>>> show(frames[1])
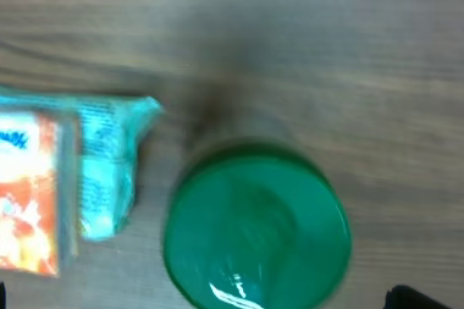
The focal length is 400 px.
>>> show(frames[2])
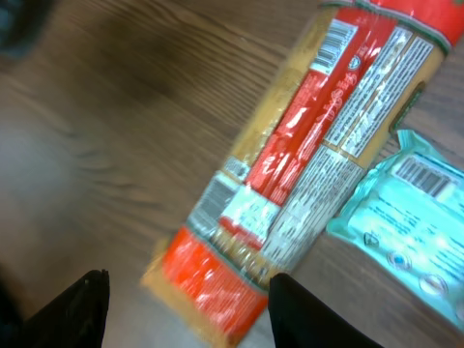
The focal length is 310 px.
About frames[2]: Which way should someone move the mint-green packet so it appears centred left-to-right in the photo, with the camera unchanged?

Left

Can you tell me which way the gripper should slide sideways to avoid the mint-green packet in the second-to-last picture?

Right

